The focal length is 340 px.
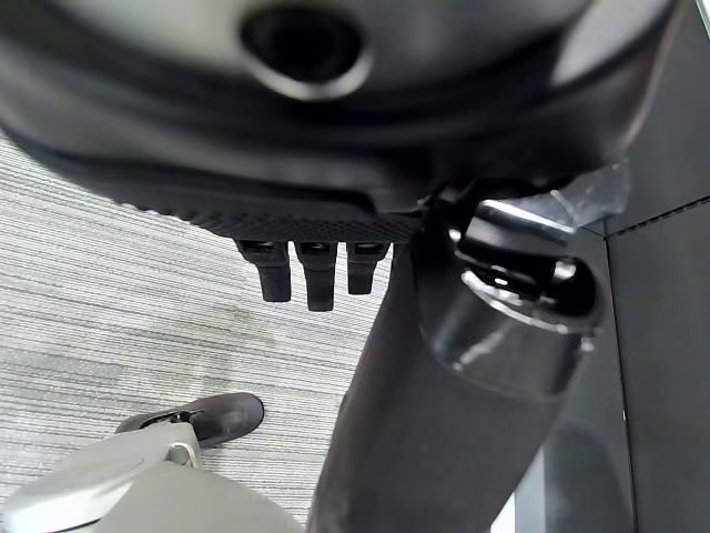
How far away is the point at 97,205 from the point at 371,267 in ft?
2.04

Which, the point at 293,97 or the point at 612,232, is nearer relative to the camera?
the point at 293,97

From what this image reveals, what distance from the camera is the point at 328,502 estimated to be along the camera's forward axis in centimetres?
9.9

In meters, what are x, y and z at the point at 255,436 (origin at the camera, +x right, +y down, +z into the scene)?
(-0.199, 0.271, 0.580)

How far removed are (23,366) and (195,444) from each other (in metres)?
0.39

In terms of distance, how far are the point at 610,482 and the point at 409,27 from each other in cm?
87.3

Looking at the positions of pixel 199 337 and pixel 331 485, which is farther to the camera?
pixel 199 337

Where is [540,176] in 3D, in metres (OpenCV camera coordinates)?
(0.031, -0.019, 0.062)

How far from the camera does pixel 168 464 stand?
22.0cm

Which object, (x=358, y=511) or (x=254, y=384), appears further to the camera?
(x=254, y=384)

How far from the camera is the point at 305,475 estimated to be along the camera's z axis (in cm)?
60.3

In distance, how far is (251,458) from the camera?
571mm

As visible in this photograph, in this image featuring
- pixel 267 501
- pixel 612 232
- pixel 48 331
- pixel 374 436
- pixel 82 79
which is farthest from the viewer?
pixel 612 232

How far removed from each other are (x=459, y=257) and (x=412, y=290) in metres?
0.01

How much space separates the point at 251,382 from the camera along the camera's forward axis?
0.59 metres

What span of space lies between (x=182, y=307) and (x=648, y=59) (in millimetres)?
646

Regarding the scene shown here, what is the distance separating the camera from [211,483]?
0.620 ft

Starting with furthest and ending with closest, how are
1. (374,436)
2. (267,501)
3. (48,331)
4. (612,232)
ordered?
(612,232), (48,331), (267,501), (374,436)

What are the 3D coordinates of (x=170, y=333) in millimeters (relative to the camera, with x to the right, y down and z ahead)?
(-333, 90, 559)

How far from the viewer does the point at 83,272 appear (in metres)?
0.53

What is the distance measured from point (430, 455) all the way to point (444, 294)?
0.04 metres

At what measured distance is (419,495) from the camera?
0.08 metres

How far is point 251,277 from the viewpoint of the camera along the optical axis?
634 mm
